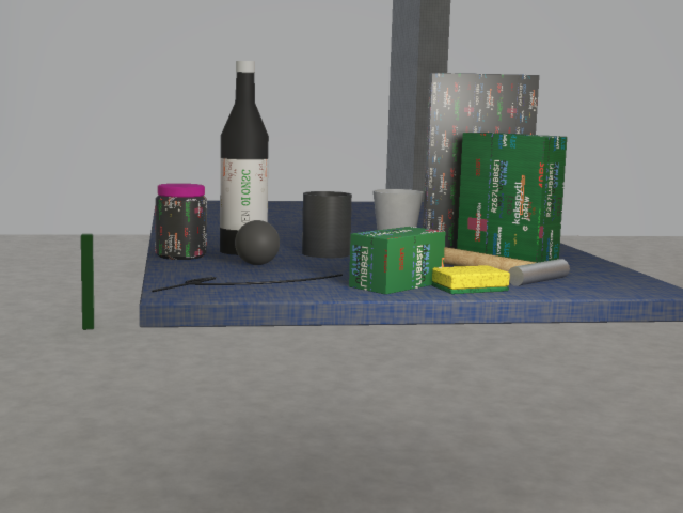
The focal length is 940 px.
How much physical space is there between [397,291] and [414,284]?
3.6cm

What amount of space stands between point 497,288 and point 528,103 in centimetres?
45.3

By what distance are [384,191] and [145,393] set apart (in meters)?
1.309

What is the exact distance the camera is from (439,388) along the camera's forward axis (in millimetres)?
2838

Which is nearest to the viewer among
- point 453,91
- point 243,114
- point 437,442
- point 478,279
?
point 478,279

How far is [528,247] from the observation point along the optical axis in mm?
1424

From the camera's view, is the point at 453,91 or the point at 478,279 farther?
the point at 453,91

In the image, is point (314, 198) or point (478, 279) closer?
point (478, 279)

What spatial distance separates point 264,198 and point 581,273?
19.54 inches

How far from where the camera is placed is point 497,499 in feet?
6.736

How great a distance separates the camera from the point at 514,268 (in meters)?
1.284

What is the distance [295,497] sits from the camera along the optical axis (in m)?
2.023

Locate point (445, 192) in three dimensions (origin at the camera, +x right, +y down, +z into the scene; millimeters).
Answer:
(176, -107, 1592)

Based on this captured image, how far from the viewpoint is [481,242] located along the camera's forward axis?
1.483 m

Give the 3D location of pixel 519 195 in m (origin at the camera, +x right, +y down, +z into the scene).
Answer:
(0.268, -0.093, 1.427)

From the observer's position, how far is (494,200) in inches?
57.43

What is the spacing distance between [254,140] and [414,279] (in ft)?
1.223

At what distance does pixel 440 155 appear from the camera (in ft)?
5.188

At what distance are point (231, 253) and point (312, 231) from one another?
0.133 meters

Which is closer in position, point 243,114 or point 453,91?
point 243,114

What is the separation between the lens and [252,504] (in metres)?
1.977

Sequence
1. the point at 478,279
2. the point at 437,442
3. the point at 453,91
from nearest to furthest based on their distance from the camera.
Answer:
the point at 478,279 < the point at 453,91 < the point at 437,442

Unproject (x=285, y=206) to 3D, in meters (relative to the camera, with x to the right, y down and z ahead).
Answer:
(-0.129, -0.115, 2.159)
